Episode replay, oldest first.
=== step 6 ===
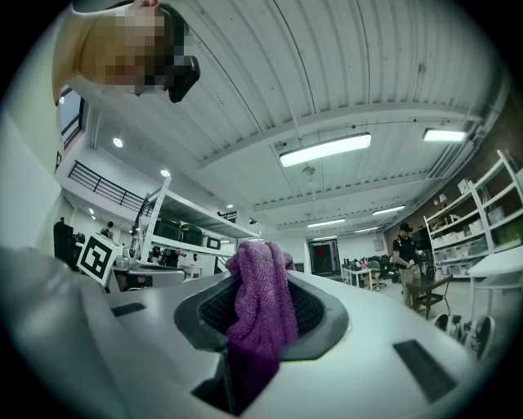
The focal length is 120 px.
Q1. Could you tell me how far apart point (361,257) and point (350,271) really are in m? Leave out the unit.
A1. 1.18

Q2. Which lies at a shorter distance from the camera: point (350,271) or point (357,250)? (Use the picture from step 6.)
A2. point (350,271)

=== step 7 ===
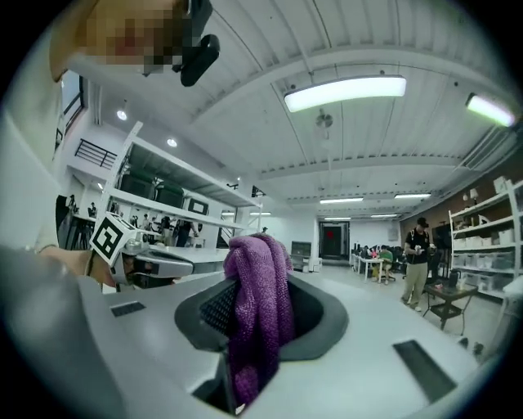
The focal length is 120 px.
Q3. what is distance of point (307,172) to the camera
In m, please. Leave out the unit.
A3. 2.50

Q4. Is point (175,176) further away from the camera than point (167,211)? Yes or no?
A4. yes

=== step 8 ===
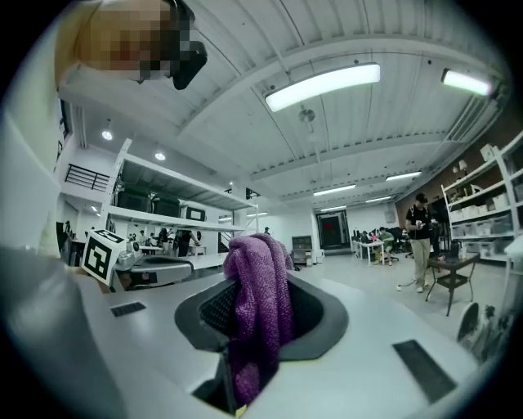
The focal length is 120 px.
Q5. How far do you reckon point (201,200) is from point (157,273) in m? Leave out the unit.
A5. 1.81

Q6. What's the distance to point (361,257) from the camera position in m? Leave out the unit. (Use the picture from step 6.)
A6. 4.72

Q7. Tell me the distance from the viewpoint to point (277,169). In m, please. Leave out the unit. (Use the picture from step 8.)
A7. 2.82

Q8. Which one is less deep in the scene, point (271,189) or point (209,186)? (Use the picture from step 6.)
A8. point (209,186)

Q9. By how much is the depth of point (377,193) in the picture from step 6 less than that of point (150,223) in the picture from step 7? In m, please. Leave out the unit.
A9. 1.95

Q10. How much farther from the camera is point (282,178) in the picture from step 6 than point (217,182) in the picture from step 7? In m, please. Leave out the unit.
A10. 1.11

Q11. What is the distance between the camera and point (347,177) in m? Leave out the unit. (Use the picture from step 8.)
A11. 3.39

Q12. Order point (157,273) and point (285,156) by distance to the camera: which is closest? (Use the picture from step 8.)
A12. point (157,273)

